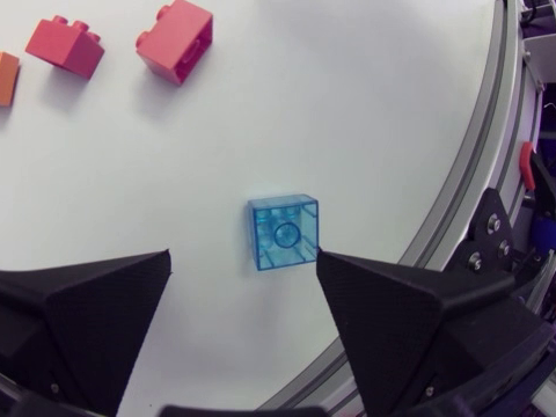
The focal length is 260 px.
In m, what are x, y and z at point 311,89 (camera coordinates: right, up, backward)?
(0.020, 0.065, -0.134)

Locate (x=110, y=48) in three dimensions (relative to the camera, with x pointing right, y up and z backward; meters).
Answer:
(-0.088, 0.087, -0.101)

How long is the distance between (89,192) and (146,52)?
0.083 m

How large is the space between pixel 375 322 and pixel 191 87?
13.0 centimetres

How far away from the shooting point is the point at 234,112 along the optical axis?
0.127m

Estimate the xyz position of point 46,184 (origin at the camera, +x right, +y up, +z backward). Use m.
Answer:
(-0.132, 0.011, -0.108)

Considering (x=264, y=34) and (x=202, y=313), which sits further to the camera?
(x=202, y=313)

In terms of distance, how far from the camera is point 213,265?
0.143 m

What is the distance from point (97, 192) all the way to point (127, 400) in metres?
0.186

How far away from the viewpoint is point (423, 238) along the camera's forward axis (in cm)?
16.8

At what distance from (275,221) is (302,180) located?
3.7cm

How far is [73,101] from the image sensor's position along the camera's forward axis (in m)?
0.102

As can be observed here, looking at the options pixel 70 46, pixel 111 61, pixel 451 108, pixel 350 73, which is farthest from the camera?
pixel 451 108

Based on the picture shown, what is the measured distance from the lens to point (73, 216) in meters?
0.117

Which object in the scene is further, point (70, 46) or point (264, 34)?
point (264, 34)

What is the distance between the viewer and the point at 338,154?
0.479ft

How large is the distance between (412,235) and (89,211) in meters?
0.212

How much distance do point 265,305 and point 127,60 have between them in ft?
0.539

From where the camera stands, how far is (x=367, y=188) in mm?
156

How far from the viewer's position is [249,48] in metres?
0.120

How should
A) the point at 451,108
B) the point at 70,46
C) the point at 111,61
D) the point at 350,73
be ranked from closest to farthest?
the point at 70,46 → the point at 111,61 → the point at 350,73 → the point at 451,108

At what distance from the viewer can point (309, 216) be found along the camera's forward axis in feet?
0.396

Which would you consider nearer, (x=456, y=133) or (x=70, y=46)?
(x=70, y=46)
